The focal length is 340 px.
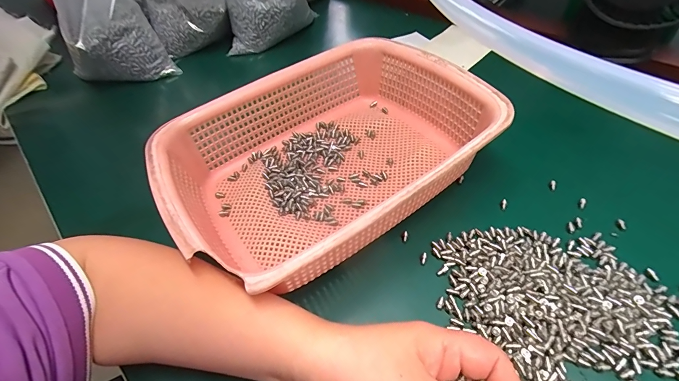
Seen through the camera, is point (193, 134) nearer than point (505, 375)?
No

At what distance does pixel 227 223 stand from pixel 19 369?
0.570 ft

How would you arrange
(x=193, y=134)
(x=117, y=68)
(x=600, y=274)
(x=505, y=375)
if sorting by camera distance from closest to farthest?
1. (x=505, y=375)
2. (x=600, y=274)
3. (x=193, y=134)
4. (x=117, y=68)

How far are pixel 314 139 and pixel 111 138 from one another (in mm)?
567

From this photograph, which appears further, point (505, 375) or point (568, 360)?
point (568, 360)

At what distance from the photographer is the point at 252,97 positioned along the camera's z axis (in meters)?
0.361

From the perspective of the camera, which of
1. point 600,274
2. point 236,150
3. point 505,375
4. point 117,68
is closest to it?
point 505,375

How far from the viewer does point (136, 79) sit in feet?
1.779

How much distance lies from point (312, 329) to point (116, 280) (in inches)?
5.63

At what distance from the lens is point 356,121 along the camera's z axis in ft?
1.353

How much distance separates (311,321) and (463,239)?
157 mm

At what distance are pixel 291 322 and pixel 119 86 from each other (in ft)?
1.821

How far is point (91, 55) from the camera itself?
509 millimetres

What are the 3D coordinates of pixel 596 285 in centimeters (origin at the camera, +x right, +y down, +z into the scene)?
(19.5, 7.3, 25.6)

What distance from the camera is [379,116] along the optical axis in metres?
0.413

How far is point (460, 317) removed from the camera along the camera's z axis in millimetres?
255

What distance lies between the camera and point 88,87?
0.592 m

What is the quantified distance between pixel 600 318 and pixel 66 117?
844 mm

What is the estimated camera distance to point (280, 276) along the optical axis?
0.212 meters

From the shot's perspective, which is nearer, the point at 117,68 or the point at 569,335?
the point at 569,335

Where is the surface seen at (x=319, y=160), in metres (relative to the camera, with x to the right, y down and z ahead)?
(-0.022, -0.034, 0.378)

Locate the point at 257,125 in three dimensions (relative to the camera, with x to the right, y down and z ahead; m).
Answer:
(-0.093, -0.074, 0.380)

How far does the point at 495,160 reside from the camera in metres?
0.357
